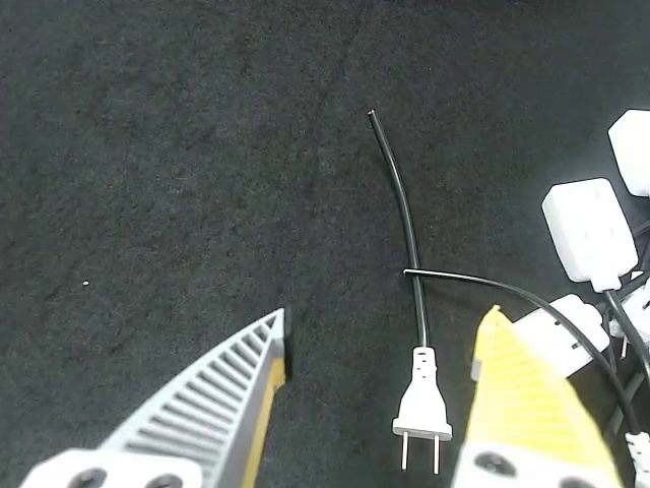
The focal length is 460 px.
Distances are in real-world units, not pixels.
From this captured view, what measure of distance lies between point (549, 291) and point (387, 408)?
0.102 meters

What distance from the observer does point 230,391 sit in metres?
0.095

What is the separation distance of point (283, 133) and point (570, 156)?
0.163 meters

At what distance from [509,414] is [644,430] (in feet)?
0.582

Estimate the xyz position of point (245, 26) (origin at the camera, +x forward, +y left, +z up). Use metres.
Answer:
(0.277, 0.041, 0.127)

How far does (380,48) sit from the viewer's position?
0.280m

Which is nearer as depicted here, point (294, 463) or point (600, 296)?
point (294, 463)

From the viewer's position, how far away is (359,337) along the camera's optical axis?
0.717ft

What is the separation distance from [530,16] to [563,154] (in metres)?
0.102

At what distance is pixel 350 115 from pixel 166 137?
0.102 meters

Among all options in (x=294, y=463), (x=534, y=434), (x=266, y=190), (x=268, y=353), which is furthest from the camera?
(x=266, y=190)

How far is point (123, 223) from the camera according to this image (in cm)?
22.9

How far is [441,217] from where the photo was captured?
24.4 centimetres

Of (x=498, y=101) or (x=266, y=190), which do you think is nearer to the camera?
(x=266, y=190)

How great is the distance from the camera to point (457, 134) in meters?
0.263

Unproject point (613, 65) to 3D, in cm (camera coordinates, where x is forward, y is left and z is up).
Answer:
(29.1, -18.9, 10.9)

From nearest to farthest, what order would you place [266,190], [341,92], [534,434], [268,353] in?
[534,434]
[268,353]
[266,190]
[341,92]

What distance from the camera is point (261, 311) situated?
0.219m

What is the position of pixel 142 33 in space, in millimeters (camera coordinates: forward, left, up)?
(269, 100, 120)

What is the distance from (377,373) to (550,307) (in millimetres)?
84

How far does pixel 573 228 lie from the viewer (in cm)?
22.7

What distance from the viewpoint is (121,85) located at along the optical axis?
0.839 feet

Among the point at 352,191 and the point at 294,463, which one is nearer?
the point at 294,463
